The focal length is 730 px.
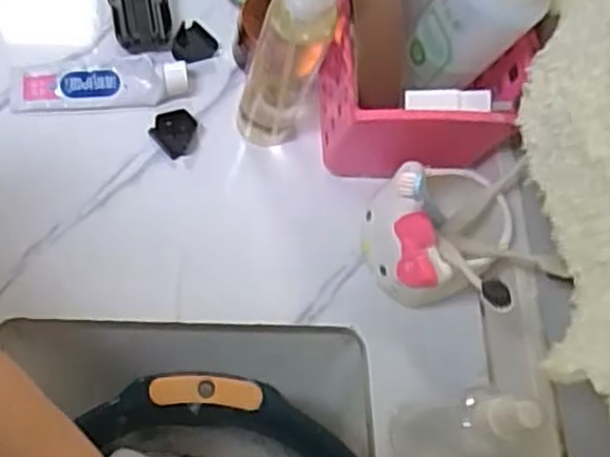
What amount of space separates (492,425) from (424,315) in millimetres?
171

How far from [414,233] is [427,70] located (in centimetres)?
12.4

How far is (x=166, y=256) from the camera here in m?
0.590

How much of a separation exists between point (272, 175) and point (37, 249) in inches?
8.43

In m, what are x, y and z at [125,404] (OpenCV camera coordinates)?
(-0.133, 0.131, 0.524)

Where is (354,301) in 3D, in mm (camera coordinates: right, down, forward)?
(37, 60, 620)

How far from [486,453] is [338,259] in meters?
0.200

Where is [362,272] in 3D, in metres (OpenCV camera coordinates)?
(0.044, 0.036, 0.628)

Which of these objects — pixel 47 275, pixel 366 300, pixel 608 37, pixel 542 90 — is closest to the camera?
pixel 608 37

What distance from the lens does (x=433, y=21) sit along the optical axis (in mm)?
558

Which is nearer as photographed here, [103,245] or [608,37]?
[608,37]

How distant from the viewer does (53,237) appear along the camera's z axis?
0.571 meters

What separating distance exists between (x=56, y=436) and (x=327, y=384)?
358 millimetres

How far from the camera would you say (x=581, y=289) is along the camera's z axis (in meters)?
0.485

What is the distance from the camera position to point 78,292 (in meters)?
0.564

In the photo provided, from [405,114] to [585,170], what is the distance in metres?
0.123

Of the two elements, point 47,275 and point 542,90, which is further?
point 47,275

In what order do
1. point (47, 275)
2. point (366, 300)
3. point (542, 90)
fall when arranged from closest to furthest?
point (542, 90) < point (47, 275) < point (366, 300)

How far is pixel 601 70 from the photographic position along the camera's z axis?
43.9 cm

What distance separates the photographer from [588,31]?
17.87 inches

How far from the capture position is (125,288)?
1.878 ft

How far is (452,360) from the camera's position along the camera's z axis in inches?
24.46
